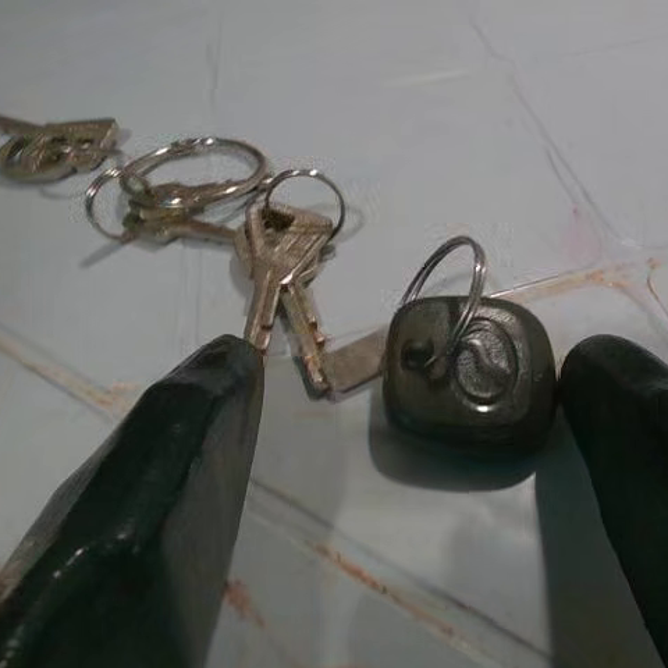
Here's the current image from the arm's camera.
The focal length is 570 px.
Q: With the gripper opened to 1.7 cm, will the black key fob seen at x=478, y=397 fit between the fingers? (yes/no)
A: no
Q: Tell me how far into the scene the black key fob seen at x=478, y=397 sits, measured from the camera. (Unit: centimeters) Number only.
A: 9.4
